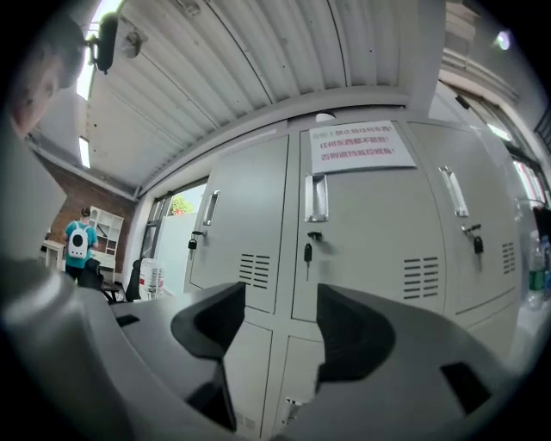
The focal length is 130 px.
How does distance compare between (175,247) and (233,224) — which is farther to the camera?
(175,247)

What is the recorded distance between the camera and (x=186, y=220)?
5.669 feet

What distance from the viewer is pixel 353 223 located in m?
0.196

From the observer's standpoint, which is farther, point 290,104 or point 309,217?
point 290,104

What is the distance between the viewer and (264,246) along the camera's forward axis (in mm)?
248

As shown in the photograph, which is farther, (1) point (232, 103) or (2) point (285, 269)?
(1) point (232, 103)

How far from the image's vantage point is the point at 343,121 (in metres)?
0.270

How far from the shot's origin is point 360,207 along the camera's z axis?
198mm

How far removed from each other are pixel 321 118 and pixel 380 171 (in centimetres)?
26.5

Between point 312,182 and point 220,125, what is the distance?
5.484 feet

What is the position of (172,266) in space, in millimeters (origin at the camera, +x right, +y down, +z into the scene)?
(-1598, 698, 1609)

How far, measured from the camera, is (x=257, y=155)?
1.126 feet

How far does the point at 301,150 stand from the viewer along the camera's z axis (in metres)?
0.287

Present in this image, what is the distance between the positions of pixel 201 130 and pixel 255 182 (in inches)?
68.79

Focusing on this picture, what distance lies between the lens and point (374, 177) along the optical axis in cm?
20.1

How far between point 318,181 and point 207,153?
170.7 cm

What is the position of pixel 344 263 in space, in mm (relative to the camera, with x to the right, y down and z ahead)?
(104, 66, 184)

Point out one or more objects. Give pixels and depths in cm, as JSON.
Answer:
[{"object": "handle", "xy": [315, 197], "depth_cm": 23.6}]
